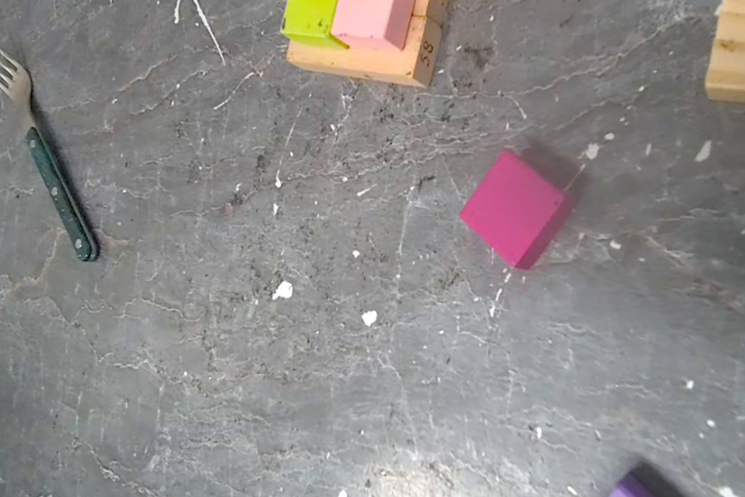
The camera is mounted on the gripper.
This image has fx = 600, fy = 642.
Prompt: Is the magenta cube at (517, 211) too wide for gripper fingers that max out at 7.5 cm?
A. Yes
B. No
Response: B. No

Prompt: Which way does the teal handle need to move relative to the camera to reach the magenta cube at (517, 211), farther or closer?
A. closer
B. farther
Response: A. closer

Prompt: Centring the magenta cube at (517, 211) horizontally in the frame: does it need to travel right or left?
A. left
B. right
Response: A. left

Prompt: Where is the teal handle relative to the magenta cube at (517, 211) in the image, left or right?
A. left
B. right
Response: A. left

